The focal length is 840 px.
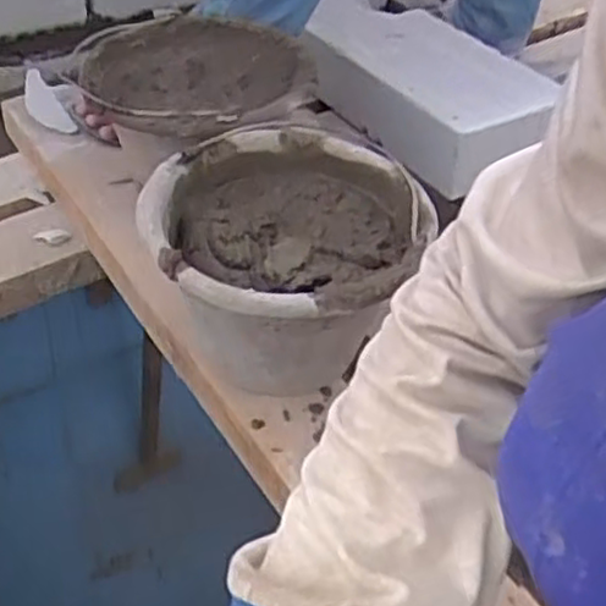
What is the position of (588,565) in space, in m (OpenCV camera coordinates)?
(0.079, 0.072, 0.240)

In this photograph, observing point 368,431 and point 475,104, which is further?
point 475,104

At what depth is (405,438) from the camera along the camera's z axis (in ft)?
1.128

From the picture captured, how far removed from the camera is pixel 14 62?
1417 millimetres

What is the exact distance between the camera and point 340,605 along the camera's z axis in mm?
314

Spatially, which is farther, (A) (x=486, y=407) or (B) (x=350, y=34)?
(B) (x=350, y=34)

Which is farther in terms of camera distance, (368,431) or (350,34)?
(350,34)

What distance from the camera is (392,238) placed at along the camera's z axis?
73.8cm

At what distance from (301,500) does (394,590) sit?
5.8cm

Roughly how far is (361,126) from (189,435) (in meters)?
1.503

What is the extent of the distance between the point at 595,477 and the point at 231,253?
49.0cm

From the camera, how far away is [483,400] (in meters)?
0.345

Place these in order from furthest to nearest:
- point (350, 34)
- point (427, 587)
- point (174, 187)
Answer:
point (350, 34), point (174, 187), point (427, 587)

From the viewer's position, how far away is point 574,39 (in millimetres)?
1470

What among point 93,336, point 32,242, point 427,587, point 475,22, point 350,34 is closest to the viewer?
point 427,587

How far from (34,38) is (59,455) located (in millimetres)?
1292

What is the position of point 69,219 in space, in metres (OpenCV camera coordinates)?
(-0.282, -0.101, 0.999)

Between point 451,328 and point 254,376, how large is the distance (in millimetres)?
397

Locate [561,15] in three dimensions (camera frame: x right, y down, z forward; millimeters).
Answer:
(474, -528, 1520)

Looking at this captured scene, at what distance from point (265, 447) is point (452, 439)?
0.404 meters

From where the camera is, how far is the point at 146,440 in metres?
2.412

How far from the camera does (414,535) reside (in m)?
0.336

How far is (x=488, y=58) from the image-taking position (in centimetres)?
115.3
